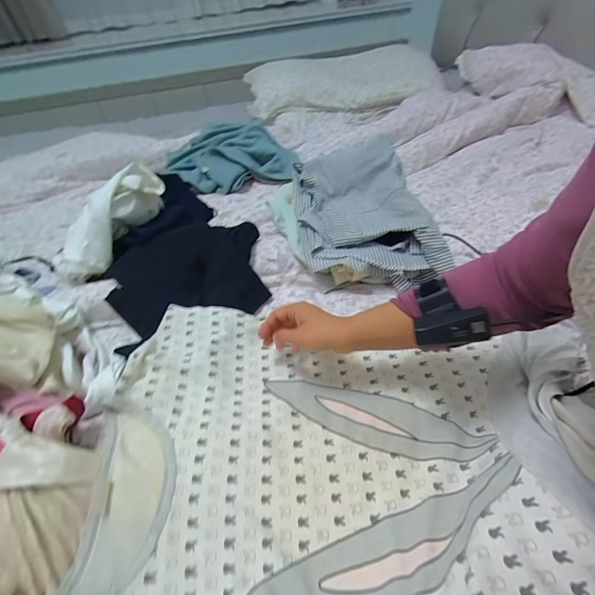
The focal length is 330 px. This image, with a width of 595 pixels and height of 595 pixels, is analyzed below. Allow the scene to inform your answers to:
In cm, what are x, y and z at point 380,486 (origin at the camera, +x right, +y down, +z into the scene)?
(9.5, 21.8, 37.4)

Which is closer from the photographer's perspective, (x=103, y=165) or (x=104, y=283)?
(x=104, y=283)

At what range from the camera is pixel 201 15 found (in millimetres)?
2066

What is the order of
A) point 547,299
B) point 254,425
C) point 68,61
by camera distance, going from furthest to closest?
point 68,61 → point 254,425 → point 547,299

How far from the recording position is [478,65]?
112.6 centimetres

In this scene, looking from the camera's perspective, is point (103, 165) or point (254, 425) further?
point (103, 165)

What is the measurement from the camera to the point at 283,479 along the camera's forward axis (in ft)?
1.235

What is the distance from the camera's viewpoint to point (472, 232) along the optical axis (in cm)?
70.6

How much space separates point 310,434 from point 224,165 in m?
0.732

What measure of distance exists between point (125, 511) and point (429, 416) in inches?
14.64

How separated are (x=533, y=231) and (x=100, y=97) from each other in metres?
2.363

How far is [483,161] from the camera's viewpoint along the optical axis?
876 mm

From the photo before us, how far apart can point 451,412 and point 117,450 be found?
41.9 cm

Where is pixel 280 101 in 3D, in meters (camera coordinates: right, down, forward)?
(-0.064, -0.703, 1.202)

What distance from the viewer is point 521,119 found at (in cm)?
97.8

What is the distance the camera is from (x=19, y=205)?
87.7 centimetres

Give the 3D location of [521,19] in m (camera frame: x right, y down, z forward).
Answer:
(0.840, -1.042, 1.271)

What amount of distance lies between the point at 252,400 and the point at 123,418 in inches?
6.63

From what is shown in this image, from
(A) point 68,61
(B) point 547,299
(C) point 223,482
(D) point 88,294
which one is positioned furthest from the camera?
(A) point 68,61

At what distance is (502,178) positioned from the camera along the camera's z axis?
833 mm

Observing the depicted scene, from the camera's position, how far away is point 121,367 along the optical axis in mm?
462

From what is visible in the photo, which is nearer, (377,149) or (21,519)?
(21,519)

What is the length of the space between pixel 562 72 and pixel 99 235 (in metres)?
1.301
